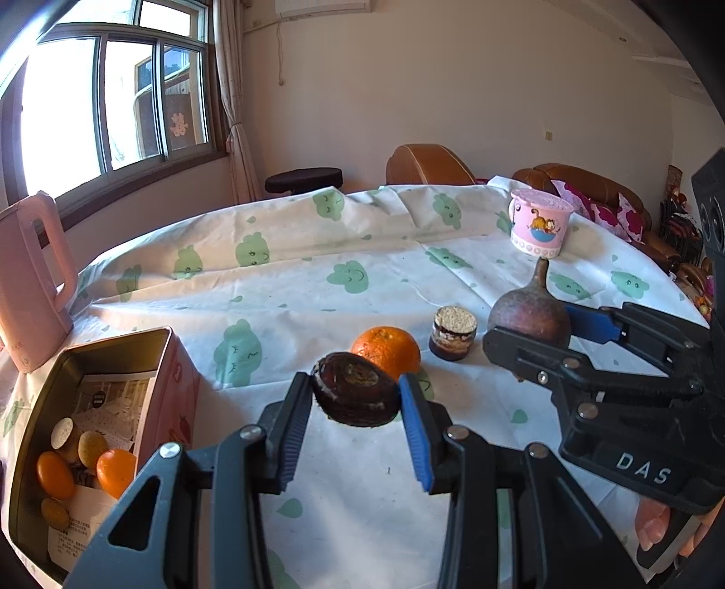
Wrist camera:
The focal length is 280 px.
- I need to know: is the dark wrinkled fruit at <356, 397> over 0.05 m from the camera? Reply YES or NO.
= YES
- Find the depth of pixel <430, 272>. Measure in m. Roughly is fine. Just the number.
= 0.30
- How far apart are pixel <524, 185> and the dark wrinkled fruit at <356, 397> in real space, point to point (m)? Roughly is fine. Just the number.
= 0.55
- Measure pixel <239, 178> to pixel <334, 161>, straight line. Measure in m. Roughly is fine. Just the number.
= 0.83
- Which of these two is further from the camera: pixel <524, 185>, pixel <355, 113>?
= pixel <355, 113>
